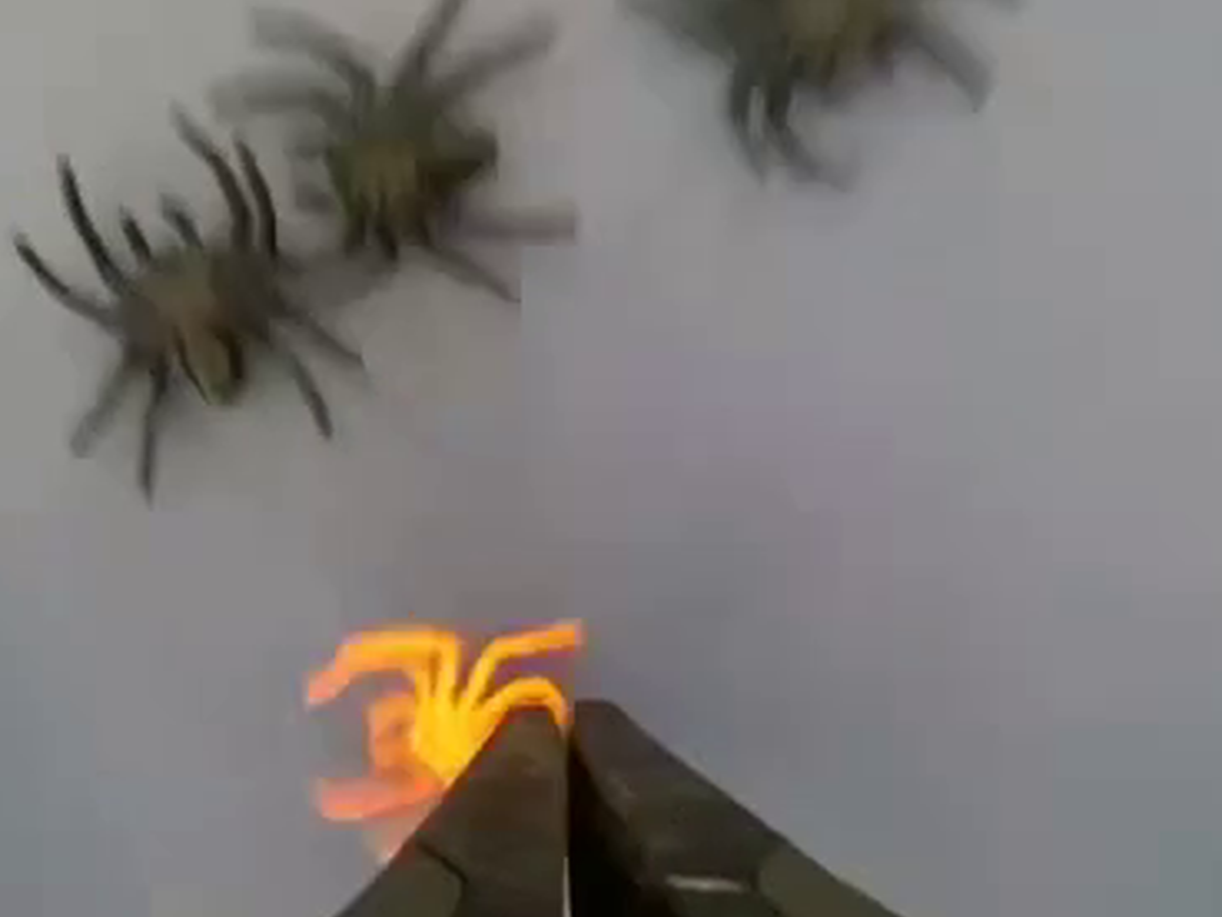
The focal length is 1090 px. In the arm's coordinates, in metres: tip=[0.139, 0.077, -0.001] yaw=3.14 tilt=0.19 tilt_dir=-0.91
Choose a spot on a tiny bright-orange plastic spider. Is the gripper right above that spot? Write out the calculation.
Tiny bright-orange plastic spider: pixel (430, 719)
Going straight down, the gripper lands at: (571, 746)
Error right in the picture ≈ -0.015 m
Error up in the picture ≈ 0.002 m
Picture right, in the arm's axes = (cos(yaw), sin(yaw)) = (cos(3.14), sin(3.14)) = (-1.000, 0.002)
Picture up, in the arm's axes = (-sin(yaw), cos(yaw)) = (-0.002, -1.000)
Move = error right × picture right + error up × picture up = -0.015 × (-1.000, 0.002) + 0.002 × (-0.002, -1.000) = (0.015, -0.002) m
New position = tip + move = (0.139, 0.077) + (0.015, -0.002) = (0.154, 0.075) m
Distance to move = √(0.015² + (-0.002)²) = 0.015 m
Lined up (within 0.02 m)? 0.015 < 0.02, so yes
